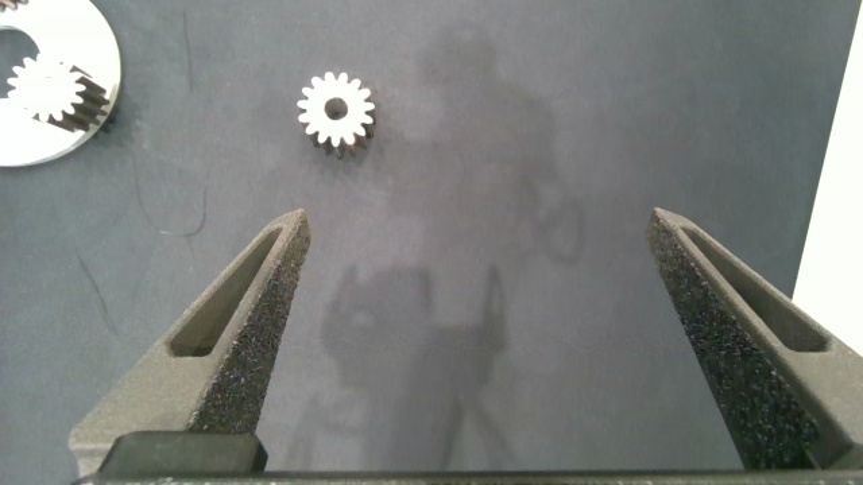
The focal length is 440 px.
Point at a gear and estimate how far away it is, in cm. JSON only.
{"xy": [337, 119], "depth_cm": 31.3}
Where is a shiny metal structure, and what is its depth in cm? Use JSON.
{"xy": [58, 105], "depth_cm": 26.8}
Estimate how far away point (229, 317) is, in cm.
9.0
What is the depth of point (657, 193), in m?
0.347
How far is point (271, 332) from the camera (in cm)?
9.8
